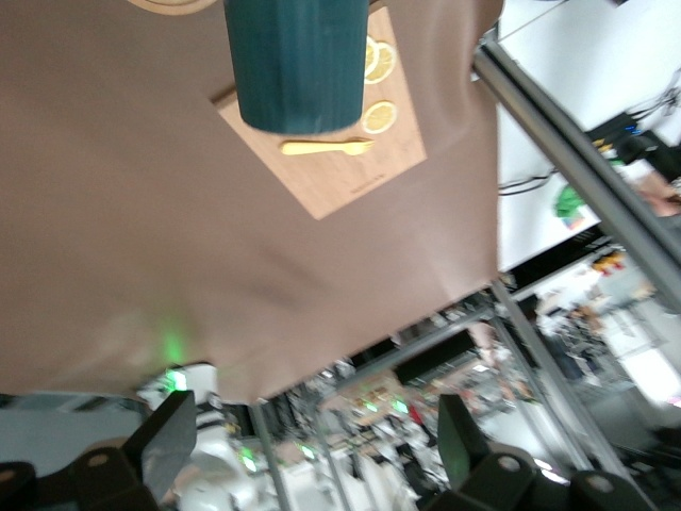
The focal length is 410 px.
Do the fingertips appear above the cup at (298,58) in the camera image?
No.
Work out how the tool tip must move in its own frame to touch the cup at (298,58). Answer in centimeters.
1.2 to the left, 15.7 up, 4.9 forward
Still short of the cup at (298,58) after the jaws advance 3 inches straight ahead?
No.
